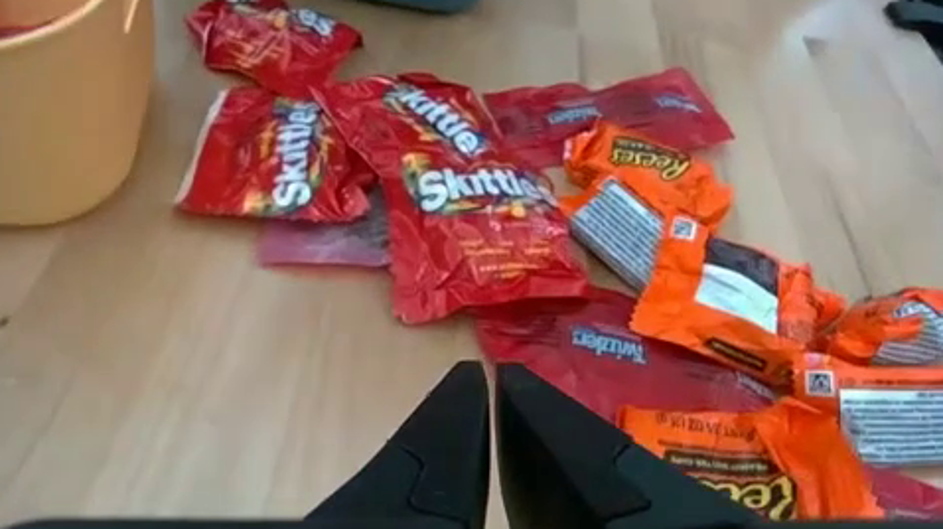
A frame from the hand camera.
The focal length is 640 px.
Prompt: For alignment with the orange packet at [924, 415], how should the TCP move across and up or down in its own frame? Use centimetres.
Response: It's 14.6 cm to the right and 5.3 cm down in the gripper's frame.

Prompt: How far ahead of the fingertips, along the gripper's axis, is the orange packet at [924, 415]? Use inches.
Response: 3.1 in from the fingertips.

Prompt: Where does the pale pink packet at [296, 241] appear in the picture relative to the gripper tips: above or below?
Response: In the picture, the pale pink packet at [296, 241] is above the gripper tips.

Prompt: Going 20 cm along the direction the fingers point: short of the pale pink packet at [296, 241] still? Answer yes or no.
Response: No.

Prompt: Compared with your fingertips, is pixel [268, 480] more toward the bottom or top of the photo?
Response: Pixel [268, 480] is closer to the bottom edge than the fingertips.

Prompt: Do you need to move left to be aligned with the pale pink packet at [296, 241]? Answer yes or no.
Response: Yes.

